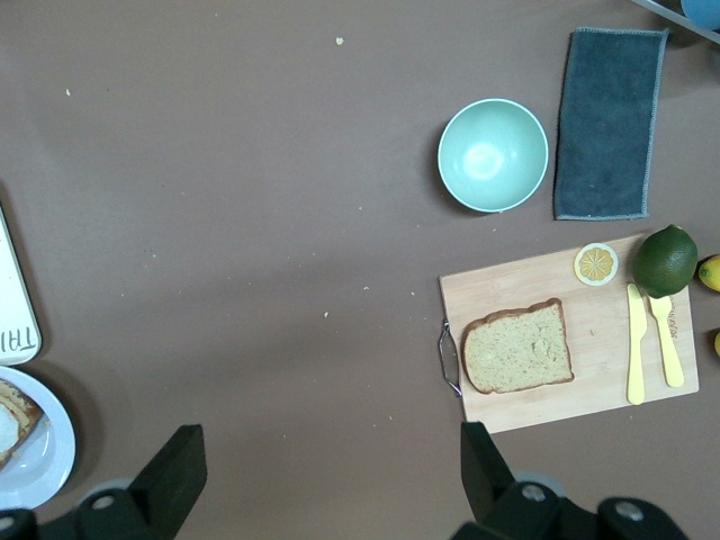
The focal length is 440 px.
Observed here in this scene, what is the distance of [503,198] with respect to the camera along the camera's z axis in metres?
0.55

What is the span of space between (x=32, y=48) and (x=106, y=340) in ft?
1.29

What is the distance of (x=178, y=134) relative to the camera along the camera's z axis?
0.57 meters

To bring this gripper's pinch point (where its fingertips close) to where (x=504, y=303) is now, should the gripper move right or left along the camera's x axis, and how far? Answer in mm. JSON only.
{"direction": "right", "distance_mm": 204}

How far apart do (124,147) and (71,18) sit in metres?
0.17

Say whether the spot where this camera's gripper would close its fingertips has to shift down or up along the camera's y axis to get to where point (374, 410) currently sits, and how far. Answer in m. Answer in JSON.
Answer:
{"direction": "down", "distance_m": 0.139}

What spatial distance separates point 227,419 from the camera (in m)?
0.63

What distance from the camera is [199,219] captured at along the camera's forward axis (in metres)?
0.59

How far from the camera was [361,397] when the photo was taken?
0.62 m

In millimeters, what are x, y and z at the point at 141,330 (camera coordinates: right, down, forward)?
(-312, 82, 610)

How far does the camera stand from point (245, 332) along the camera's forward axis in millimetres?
610

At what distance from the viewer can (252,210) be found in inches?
23.06

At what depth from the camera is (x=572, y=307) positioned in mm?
591

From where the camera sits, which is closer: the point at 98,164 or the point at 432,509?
the point at 98,164

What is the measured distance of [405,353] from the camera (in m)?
0.61

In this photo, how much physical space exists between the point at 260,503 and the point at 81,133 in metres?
0.58

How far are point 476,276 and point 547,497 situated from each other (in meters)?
0.50

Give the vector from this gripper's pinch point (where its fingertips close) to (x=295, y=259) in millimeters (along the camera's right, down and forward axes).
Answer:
(-81, -77, 431)

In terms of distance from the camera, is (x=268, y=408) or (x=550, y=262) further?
(x=268, y=408)

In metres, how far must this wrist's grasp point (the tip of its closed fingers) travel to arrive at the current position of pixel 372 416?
0.49

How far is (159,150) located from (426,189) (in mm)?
360

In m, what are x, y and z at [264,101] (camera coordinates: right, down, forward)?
(-0.127, -0.222, 0.566)

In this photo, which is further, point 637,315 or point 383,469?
point 383,469

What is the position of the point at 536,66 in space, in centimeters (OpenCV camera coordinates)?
(22.5, -26.6, 56.0)

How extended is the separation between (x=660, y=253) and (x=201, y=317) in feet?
1.97
